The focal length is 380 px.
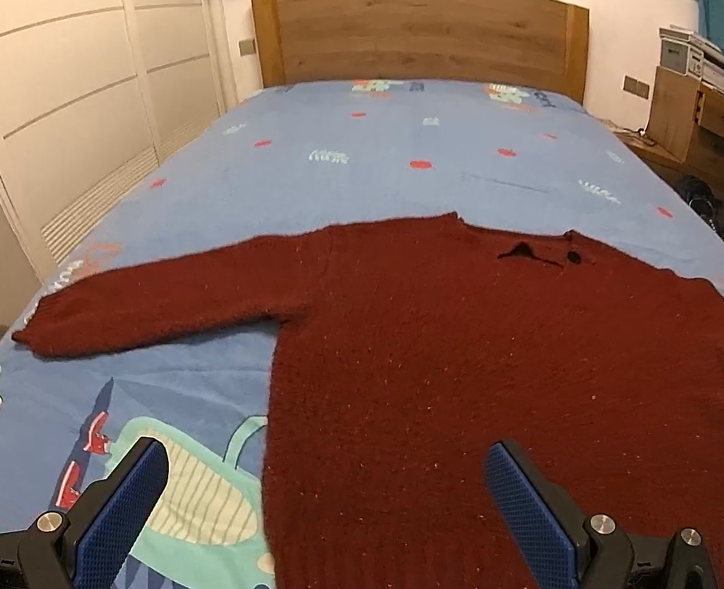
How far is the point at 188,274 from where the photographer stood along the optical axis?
0.40 metres

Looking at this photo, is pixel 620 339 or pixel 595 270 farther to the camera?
pixel 595 270

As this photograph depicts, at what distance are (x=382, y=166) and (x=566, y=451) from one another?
537 mm

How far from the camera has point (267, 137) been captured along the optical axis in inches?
32.80

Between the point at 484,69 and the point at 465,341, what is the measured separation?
157.7cm

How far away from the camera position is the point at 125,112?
3.257 feet

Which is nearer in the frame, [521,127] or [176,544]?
[176,544]

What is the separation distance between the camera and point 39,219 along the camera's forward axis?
2.314ft

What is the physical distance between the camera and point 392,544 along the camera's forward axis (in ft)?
0.64

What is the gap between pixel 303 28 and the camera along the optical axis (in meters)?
1.39

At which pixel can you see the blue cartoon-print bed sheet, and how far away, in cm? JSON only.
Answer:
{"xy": [384, 161], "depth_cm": 65.5}

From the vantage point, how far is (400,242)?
424mm

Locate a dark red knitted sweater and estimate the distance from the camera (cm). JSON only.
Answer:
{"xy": [476, 396], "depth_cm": 27.0}

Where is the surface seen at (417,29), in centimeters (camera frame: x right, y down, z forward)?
(26.8, -114.9, 133.7)

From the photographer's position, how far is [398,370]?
0.953ft

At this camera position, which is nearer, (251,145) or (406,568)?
(406,568)

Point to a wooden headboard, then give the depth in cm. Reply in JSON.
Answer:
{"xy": [421, 32], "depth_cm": 134.2}

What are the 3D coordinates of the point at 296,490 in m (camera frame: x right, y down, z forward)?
(-0.042, 0.128, 0.222)

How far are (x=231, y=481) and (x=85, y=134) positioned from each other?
3.711 ft

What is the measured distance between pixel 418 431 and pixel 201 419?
169mm
